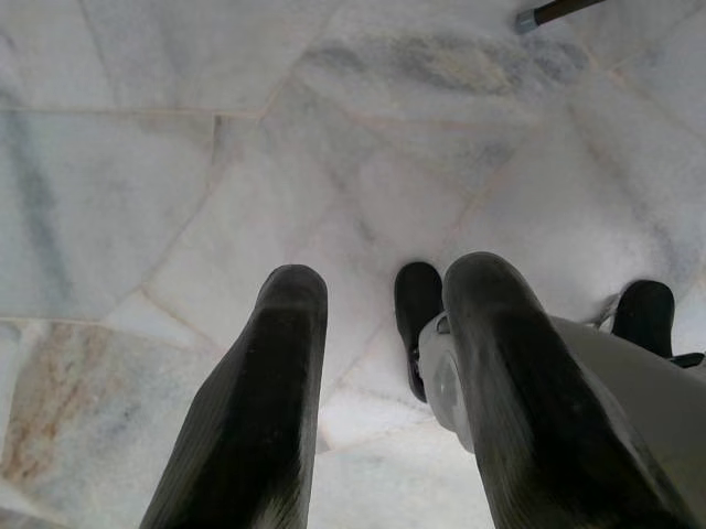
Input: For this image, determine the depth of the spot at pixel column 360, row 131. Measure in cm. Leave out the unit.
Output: 62.6
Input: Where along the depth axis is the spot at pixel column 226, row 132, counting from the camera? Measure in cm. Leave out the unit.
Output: 63.5
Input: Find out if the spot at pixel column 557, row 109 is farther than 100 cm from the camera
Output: No
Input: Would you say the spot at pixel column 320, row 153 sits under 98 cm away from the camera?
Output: Yes
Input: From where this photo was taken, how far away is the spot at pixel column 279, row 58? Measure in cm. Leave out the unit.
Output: 62.6
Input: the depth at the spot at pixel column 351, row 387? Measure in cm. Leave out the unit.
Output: 64.1
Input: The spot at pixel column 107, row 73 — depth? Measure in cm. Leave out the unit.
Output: 64.1
